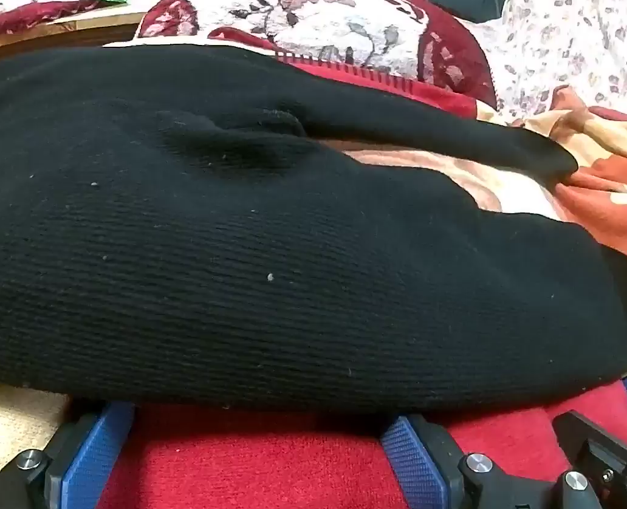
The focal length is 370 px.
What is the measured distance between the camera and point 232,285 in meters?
0.081

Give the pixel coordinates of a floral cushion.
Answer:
[318,12]

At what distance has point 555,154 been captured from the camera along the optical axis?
320mm

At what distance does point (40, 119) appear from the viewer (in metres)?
0.133

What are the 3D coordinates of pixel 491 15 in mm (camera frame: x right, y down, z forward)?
(535, -685, 818)

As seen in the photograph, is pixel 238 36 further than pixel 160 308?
Yes

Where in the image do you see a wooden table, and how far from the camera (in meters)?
(15,38), 0.454 meters

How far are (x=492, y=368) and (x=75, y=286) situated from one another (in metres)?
0.123

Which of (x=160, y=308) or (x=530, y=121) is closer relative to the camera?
(x=160, y=308)

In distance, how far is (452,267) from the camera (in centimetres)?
12.6

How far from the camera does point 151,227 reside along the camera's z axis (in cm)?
8.3

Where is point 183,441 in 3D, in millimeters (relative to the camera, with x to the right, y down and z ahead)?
(-34, 50, 87)

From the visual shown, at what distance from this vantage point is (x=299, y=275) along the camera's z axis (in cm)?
8.9

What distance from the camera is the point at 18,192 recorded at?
81 mm

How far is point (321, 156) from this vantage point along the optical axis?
134mm

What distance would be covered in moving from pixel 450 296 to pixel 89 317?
103 mm

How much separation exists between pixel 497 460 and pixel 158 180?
0.457ft

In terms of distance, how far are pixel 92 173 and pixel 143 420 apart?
0.237 ft

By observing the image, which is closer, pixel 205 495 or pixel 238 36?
pixel 205 495
